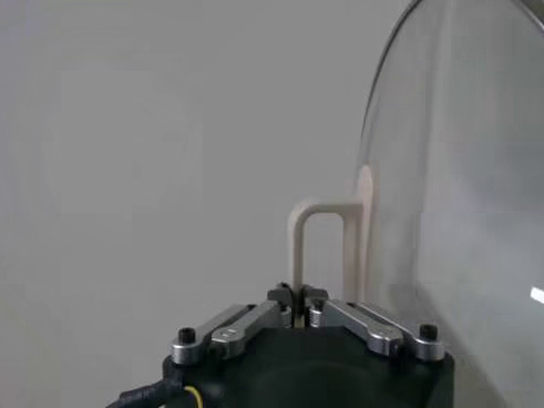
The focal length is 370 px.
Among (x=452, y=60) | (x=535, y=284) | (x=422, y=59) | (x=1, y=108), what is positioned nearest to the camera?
(x=535, y=284)

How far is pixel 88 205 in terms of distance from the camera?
583mm

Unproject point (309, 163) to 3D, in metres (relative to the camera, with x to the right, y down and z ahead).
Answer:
(0.057, -0.061, 0.554)

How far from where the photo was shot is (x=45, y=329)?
636mm

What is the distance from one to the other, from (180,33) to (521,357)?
55.3 centimetres

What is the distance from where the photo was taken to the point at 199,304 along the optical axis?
614 millimetres

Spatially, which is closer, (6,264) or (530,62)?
(530,62)

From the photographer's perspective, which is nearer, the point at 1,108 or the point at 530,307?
the point at 530,307

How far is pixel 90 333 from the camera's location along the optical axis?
0.63 meters

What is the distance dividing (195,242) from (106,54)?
1.008ft

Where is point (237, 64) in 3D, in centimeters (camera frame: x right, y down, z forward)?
(-5.0, -20.0, 52.8)

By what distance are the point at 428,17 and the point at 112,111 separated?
473 millimetres

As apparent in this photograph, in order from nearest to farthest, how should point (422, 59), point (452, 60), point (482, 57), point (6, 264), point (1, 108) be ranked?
1. point (482, 57)
2. point (452, 60)
3. point (422, 59)
4. point (1, 108)
5. point (6, 264)

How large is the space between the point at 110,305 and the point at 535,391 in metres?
0.59

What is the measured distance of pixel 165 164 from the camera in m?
0.56

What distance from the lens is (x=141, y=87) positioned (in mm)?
540

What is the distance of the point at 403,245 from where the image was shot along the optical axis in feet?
1.88

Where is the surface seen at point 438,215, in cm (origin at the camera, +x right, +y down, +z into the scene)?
(22.3, 1.6, 48.4)

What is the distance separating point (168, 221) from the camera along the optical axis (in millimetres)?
584

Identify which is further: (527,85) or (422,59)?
(422,59)

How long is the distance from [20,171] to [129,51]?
0.846ft

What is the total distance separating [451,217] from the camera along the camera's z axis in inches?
17.55

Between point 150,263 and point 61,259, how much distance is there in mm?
150
